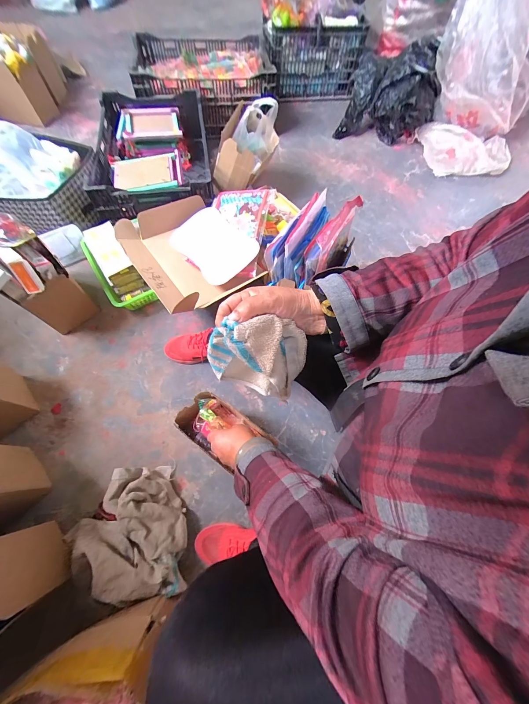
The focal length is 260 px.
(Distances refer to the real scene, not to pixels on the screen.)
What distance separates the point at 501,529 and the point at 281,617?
24.0cm

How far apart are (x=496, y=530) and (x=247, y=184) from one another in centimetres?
116.2

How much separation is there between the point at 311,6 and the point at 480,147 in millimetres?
1038

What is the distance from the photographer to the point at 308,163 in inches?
49.74

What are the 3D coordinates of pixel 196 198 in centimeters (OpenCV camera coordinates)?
(-22.9, -51.4, 87.1)

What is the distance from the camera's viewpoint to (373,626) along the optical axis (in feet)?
0.483

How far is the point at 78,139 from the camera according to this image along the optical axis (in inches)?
50.02

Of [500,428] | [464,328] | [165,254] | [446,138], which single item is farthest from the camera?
[446,138]

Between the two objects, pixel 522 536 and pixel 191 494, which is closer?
pixel 522 536

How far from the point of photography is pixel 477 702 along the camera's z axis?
0.082m

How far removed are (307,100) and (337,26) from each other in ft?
0.929

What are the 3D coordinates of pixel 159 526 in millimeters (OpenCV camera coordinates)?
(-228, 379, 565)

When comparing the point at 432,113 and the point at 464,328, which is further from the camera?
the point at 432,113

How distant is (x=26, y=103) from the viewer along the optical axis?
1286 millimetres

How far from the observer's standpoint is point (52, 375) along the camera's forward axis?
0.758 metres

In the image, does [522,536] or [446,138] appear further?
[446,138]

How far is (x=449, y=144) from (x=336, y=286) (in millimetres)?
1547

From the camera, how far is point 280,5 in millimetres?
1206

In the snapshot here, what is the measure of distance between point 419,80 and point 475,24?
25.2 centimetres

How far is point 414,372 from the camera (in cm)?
20.7

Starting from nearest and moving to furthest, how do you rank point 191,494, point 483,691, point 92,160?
point 483,691, point 191,494, point 92,160

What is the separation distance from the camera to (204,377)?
2.531 ft

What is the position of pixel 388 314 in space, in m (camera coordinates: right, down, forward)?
(0.151, -0.045, 0.319)
